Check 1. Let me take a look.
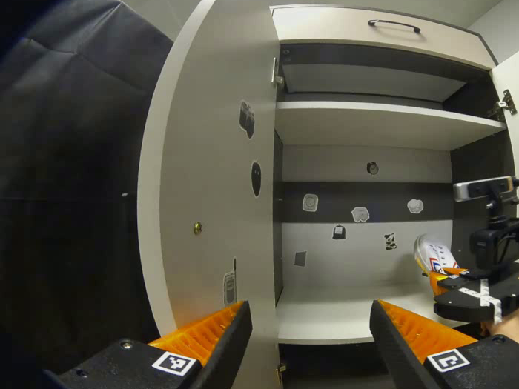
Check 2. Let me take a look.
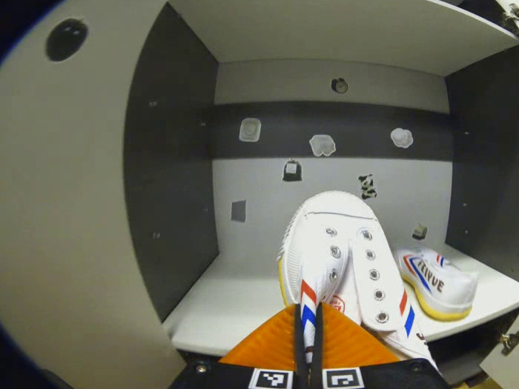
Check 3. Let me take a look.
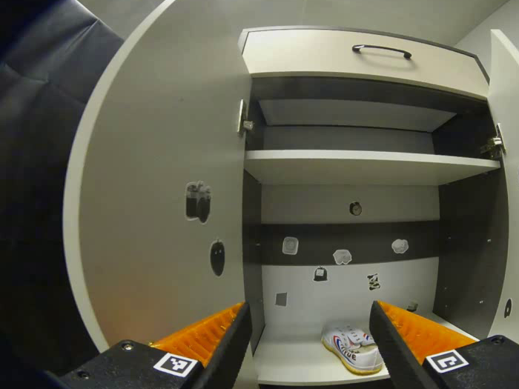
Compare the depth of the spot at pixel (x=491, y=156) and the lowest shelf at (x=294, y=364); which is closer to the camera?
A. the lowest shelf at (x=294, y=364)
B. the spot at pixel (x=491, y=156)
B
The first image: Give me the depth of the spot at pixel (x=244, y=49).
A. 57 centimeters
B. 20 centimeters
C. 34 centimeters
B
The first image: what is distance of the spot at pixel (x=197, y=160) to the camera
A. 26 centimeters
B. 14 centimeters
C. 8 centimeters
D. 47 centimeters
B
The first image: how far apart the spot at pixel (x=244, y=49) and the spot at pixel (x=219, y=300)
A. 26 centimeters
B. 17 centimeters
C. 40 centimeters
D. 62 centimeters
A
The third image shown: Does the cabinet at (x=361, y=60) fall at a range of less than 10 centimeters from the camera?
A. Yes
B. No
B
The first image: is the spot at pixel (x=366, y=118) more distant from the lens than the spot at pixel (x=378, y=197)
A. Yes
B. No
B
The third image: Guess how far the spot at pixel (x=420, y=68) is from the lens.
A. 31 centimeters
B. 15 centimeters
A
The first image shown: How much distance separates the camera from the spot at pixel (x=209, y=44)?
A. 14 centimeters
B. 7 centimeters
A
